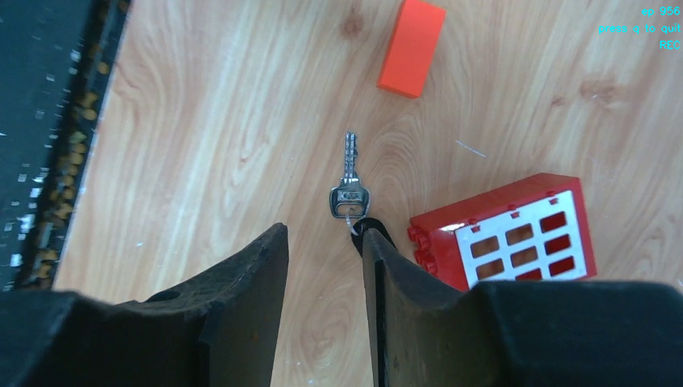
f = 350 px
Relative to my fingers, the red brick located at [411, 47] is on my right.
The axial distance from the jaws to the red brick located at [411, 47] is 4.1 inches.
